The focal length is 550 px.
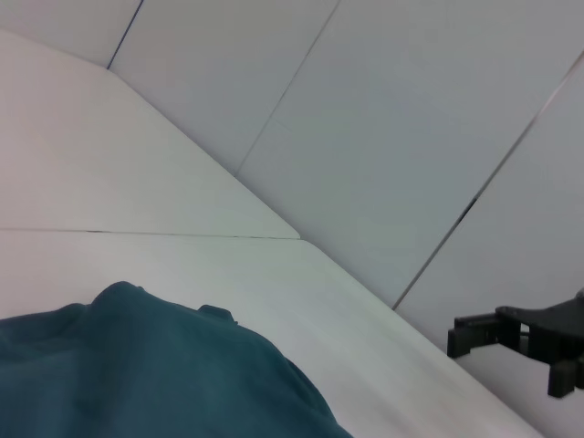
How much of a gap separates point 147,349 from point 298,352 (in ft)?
0.839

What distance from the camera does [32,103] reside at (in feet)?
2.389

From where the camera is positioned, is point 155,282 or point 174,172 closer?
point 155,282

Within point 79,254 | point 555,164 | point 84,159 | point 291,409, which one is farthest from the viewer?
point 555,164

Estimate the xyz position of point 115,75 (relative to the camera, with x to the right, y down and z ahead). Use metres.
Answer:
(-0.346, -0.302, 1.140)

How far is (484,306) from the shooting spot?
0.821m

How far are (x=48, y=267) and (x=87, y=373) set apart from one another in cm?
15.5

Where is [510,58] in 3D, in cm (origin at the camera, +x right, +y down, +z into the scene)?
(31.8, -23.4, 79.6)

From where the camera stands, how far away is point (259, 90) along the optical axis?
3.277ft

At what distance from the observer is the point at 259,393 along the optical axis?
1.174ft

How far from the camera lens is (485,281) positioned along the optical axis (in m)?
0.820

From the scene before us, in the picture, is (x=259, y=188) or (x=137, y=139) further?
(x=259, y=188)

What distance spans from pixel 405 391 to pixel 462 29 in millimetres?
526

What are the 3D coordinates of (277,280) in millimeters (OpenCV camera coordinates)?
(-10, 73, 704)

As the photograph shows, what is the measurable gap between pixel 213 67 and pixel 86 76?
22.8 centimetres

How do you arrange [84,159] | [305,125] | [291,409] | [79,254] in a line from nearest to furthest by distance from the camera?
[291,409], [79,254], [84,159], [305,125]

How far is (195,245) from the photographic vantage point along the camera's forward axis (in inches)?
25.39

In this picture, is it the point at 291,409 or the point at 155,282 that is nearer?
the point at 291,409

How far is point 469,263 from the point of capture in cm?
83.1

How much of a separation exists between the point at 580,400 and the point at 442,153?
396mm

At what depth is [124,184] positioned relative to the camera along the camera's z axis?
676mm

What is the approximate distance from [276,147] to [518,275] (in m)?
0.451

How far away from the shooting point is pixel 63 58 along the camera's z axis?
101.4 cm
